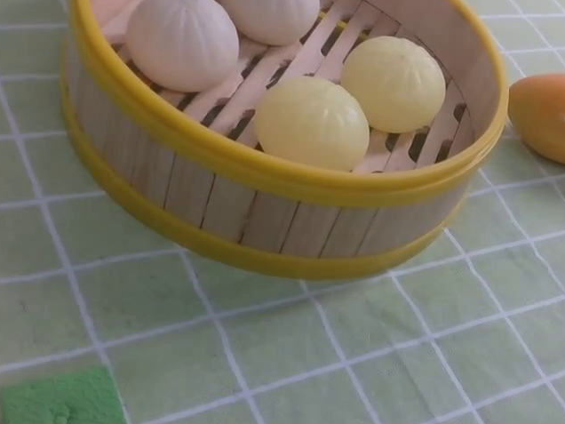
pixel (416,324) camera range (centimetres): 38.0
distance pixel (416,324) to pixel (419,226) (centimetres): 4.8
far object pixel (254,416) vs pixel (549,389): pixel (549,389)
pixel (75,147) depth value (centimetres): 39.3
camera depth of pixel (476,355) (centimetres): 37.8
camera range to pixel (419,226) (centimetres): 38.3
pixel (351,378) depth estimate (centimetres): 35.0
